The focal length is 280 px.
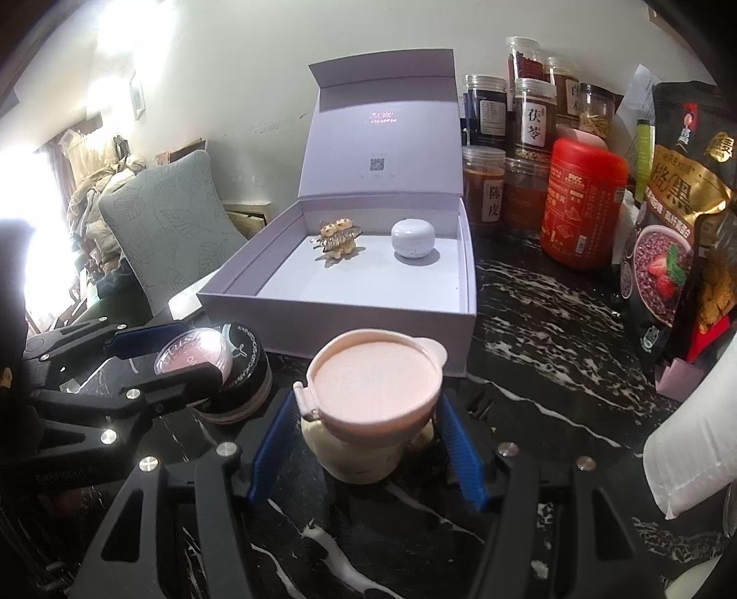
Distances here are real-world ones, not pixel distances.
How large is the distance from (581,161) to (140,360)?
1.743ft

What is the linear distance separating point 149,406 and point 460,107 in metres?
0.48

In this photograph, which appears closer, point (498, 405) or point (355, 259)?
point (498, 405)

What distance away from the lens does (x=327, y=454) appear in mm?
118

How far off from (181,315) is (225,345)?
0.19 meters

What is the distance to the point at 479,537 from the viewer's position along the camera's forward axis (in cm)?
11.1

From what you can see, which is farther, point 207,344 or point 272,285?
point 272,285

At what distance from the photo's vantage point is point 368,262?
0.32m

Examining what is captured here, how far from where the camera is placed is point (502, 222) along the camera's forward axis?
13.67 inches

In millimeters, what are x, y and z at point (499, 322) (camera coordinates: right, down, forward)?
(118, 3, 231)

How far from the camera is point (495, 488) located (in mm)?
61

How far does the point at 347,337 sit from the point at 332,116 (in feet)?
1.27

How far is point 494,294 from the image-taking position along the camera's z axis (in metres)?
0.26

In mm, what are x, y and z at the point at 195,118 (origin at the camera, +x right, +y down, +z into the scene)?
(-733, -858, 817)

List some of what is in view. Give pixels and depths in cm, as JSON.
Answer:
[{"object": "dark-lidded jar", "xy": [249, 368], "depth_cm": 15.7}, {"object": "cream bottle", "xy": [359, 456], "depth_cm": 11.5}, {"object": "wide pink cap", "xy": [373, 382], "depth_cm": 11.5}]

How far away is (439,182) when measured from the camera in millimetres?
316

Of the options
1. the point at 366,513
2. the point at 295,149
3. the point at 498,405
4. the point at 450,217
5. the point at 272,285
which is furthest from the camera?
the point at 295,149

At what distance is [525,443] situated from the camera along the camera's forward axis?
0.15 m
